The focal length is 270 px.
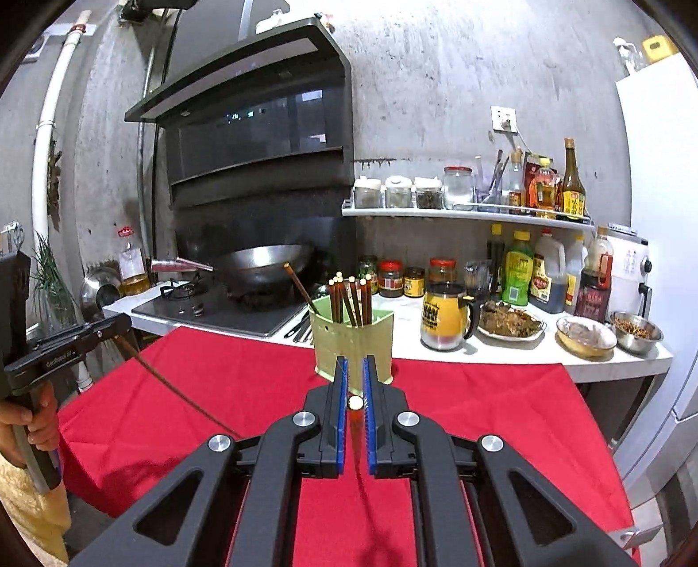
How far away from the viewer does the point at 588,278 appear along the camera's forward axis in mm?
556

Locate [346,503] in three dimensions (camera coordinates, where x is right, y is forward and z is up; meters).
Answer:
(-0.004, 0.235, -0.248)

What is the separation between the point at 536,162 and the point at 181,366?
1102 mm

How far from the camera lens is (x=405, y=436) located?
70 mm

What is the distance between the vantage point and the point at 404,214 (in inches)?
29.16

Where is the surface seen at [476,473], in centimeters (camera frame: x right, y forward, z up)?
(3.6, 5.7, -5.3)

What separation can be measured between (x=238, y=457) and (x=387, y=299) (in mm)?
828

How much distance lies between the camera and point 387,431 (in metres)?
0.07

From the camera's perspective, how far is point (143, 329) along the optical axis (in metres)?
0.80

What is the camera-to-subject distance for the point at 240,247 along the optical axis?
1.07 metres

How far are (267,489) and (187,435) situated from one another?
1.320 ft

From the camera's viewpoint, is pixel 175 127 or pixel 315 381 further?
pixel 175 127

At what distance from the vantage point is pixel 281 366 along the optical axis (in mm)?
515

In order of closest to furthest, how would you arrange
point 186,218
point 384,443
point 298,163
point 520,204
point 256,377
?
point 384,443 → point 256,377 → point 520,204 → point 298,163 → point 186,218

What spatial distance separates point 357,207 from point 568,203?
660 millimetres

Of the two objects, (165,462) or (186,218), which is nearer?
(165,462)

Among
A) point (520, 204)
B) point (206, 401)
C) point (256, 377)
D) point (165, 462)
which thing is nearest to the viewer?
point (165, 462)

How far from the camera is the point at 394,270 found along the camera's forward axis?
0.87 meters

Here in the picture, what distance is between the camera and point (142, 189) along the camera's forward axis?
106.0cm

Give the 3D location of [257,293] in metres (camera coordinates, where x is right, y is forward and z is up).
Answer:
(-0.283, 0.809, -0.029)

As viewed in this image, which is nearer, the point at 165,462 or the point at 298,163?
the point at 165,462

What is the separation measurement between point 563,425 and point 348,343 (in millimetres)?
382

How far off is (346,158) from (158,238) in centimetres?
112.4
